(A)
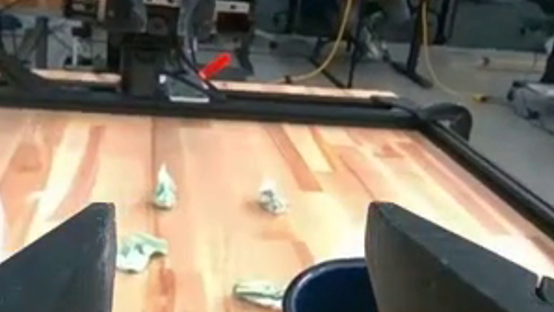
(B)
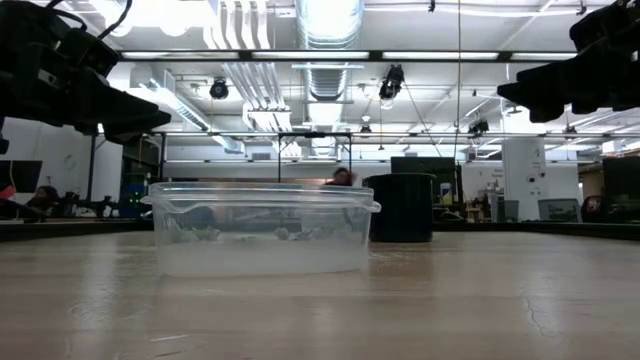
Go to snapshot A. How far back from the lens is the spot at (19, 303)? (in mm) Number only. 65
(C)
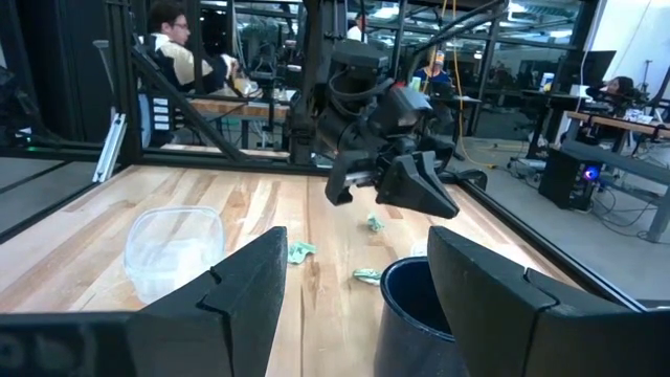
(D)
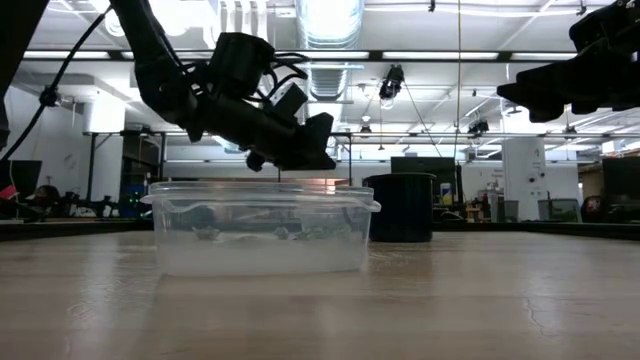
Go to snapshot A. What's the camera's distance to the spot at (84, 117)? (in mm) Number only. 689
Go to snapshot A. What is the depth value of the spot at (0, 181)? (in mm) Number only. 515
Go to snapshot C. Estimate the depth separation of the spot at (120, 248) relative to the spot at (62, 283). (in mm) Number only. 70
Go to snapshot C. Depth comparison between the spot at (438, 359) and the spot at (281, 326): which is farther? spot at (281, 326)
